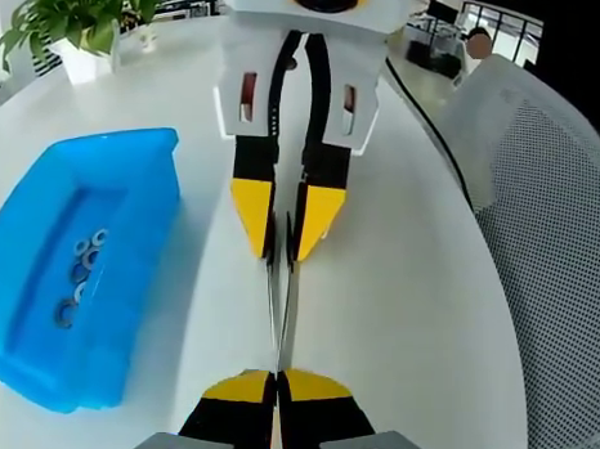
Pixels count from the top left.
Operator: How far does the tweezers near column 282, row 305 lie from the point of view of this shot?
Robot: 14.2 cm
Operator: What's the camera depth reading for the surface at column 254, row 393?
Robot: 8.3 cm
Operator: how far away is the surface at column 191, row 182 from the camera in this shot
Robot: 19.8 cm
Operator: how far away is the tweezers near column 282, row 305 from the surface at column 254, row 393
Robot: 6.1 cm
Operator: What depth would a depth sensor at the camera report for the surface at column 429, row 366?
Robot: 12.6 cm
